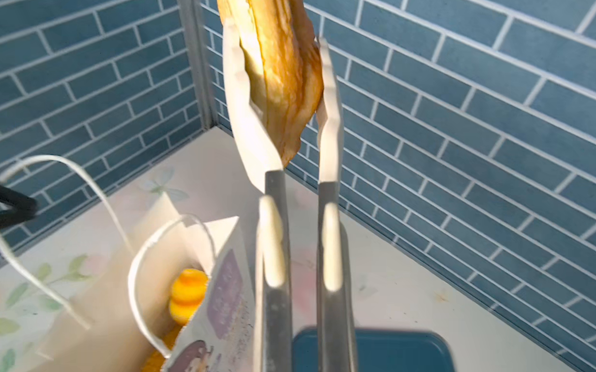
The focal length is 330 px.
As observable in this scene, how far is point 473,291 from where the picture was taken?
63.2 cm

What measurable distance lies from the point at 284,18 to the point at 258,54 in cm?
1.8

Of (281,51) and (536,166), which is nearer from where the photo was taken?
(281,51)

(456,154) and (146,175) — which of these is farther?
(146,175)

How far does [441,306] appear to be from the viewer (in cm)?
60.4

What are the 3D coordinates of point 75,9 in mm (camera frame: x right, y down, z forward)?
(-370, -270, 580)

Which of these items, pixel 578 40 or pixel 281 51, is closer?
pixel 281 51

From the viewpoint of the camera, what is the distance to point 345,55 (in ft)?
1.854

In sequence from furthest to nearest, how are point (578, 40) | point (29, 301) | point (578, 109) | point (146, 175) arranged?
point (146, 175) → point (29, 301) → point (578, 109) → point (578, 40)

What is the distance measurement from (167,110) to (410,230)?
621 millimetres

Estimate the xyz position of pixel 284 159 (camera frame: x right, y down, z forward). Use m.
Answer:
(-0.006, -0.010, 0.153)

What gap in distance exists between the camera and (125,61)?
683mm

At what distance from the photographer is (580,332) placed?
1.703 feet

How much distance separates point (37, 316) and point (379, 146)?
0.657 m

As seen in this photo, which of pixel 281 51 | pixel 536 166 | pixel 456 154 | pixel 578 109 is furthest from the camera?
pixel 456 154

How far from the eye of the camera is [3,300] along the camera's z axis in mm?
557

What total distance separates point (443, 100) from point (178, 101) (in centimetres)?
61.4

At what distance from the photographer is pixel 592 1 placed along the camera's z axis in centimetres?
34.3

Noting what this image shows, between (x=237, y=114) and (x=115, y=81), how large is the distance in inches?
26.39

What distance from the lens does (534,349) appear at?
1.837 feet

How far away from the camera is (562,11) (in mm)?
361

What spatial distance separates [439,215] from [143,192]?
2.037 feet

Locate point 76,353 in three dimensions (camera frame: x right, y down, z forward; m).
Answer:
(-0.202, 0.144, 0.287)
